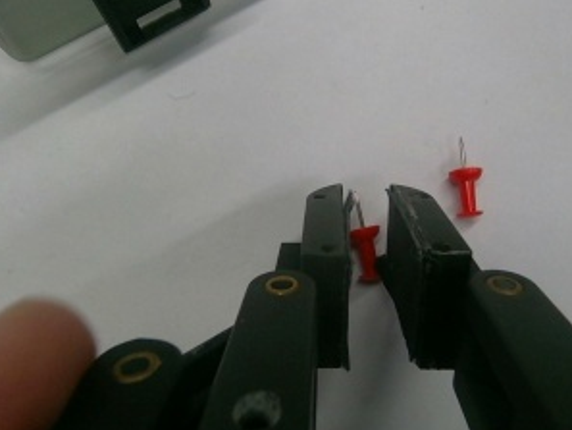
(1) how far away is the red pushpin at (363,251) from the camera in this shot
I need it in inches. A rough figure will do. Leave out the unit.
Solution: 4
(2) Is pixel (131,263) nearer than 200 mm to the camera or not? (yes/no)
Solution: yes
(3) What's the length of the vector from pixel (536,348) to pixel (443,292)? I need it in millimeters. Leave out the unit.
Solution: 20
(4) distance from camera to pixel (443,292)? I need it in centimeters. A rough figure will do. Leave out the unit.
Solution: 7
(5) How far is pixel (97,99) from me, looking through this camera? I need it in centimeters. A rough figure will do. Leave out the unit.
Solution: 12
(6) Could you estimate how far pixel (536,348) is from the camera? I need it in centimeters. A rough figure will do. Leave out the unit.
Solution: 5
